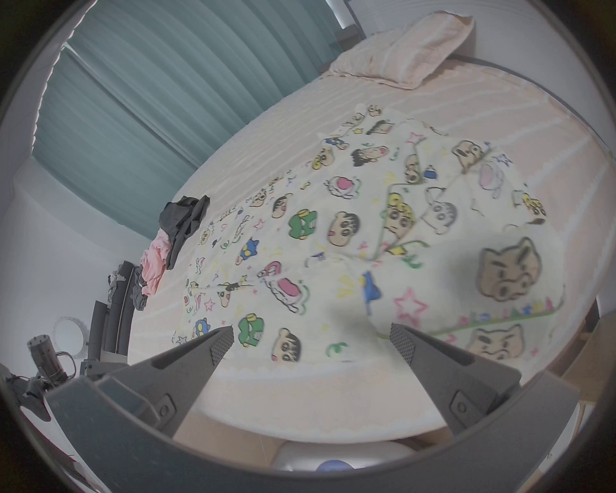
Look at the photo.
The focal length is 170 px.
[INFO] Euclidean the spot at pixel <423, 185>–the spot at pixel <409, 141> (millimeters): 76
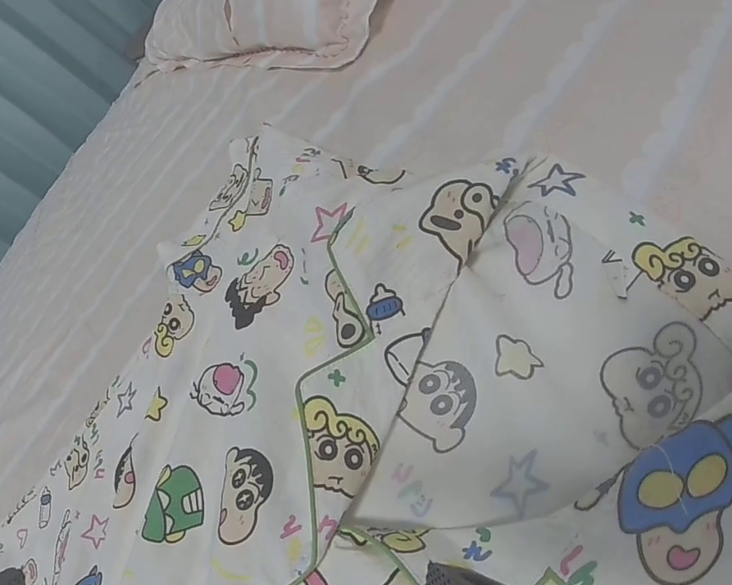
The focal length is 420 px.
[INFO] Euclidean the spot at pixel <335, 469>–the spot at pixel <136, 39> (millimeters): 1513
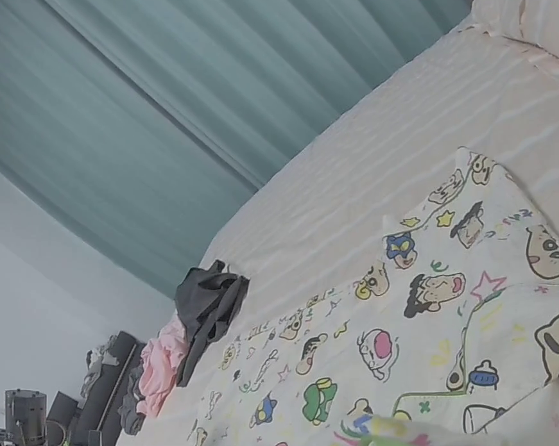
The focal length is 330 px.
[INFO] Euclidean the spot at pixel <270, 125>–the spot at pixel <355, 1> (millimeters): 704
